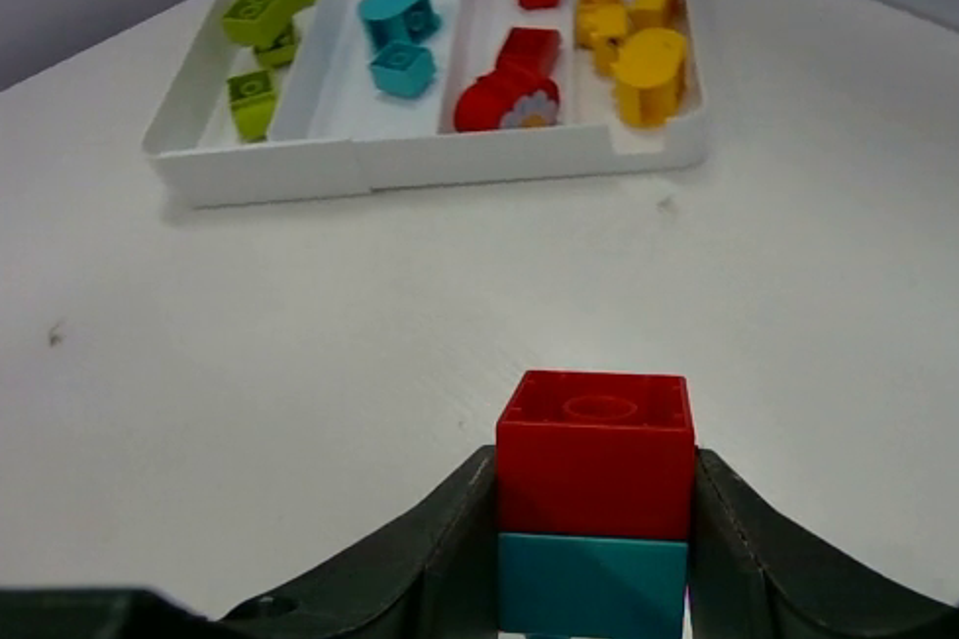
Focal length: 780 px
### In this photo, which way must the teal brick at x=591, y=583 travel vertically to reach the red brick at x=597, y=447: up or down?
up

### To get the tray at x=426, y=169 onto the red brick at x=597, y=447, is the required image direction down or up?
down

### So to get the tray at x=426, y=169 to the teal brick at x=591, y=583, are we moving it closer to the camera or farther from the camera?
closer

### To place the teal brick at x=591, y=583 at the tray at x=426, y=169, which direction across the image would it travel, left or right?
left

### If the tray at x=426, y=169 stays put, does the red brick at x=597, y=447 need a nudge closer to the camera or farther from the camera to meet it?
farther

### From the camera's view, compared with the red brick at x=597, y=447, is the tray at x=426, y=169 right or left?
left

